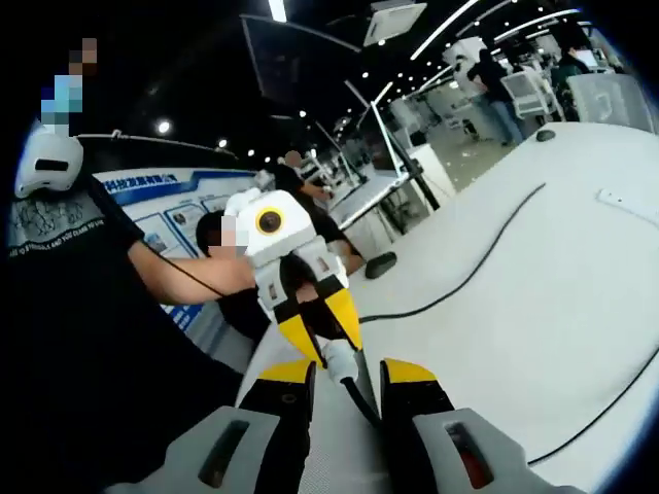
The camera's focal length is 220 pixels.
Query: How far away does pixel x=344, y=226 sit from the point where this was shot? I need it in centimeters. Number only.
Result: 63.8
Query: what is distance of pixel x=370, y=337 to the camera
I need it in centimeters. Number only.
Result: 40.6
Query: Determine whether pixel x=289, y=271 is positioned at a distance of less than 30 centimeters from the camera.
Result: Yes.
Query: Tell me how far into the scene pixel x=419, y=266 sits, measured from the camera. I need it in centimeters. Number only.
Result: 48.1
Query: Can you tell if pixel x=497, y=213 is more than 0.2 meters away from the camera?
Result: Yes.
